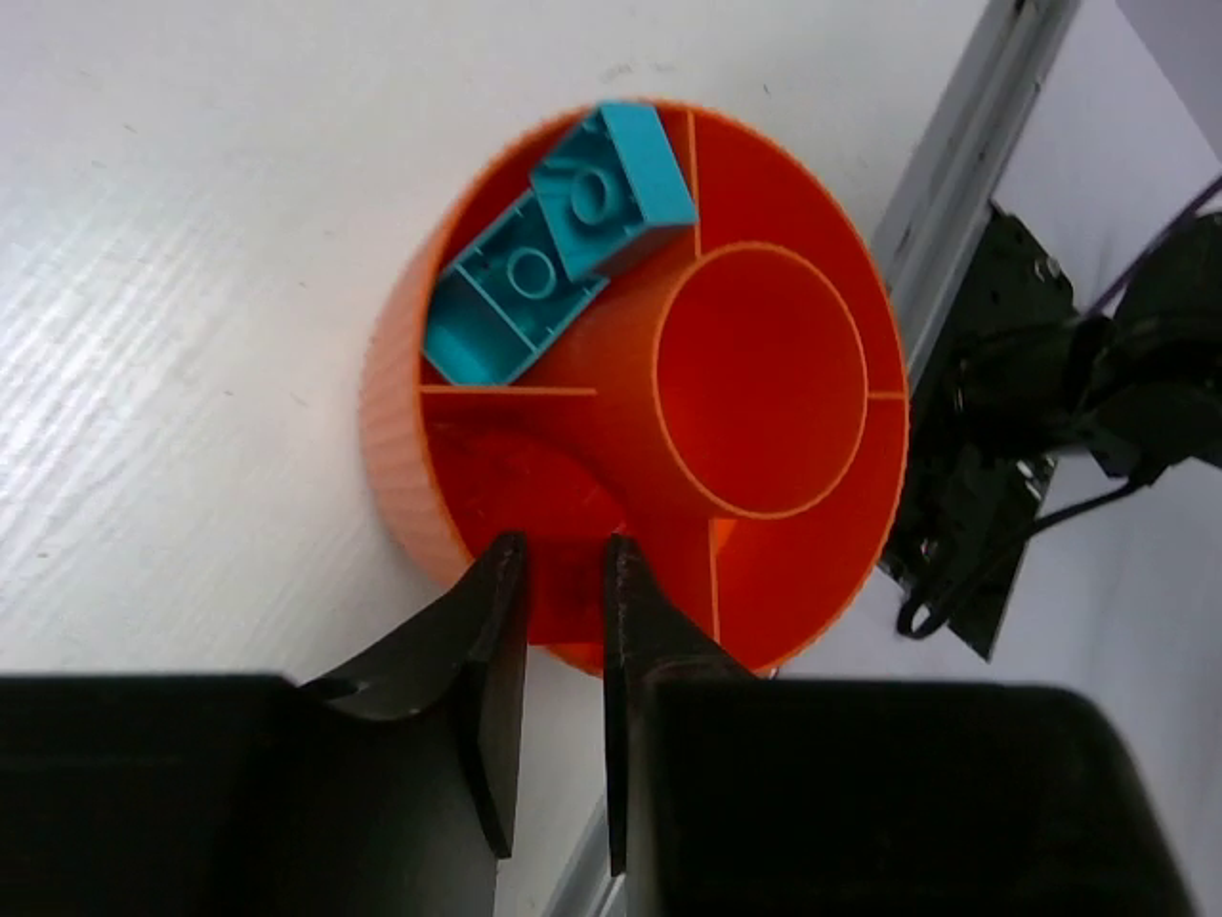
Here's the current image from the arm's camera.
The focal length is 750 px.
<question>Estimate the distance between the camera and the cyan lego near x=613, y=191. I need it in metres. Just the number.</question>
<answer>0.18</answer>
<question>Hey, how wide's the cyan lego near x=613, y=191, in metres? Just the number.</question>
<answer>0.04</answer>
